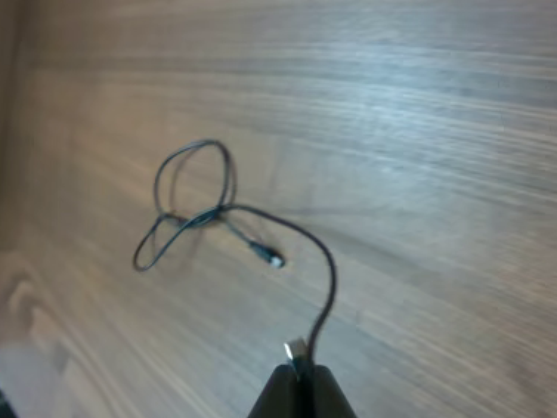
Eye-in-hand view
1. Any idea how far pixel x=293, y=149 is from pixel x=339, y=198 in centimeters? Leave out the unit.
5.6
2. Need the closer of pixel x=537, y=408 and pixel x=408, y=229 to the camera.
pixel x=537, y=408
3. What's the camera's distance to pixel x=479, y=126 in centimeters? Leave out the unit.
25.4
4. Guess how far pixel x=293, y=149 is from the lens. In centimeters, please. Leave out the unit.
35.0
